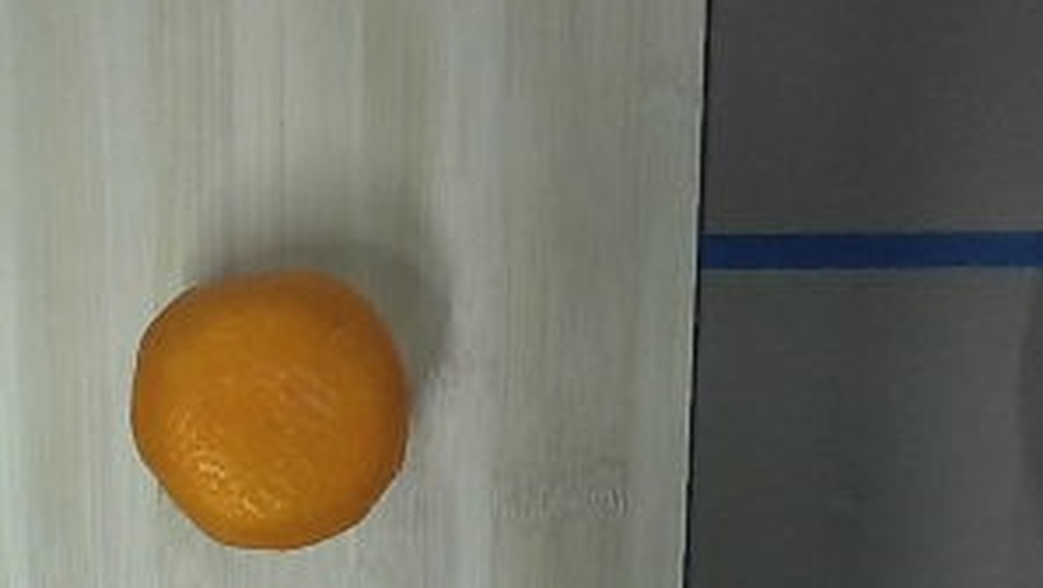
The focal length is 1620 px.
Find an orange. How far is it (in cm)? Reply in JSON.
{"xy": [271, 407], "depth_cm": 38.6}
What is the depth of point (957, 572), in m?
0.473
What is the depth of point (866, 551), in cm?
47.2
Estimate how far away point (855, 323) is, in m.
0.460
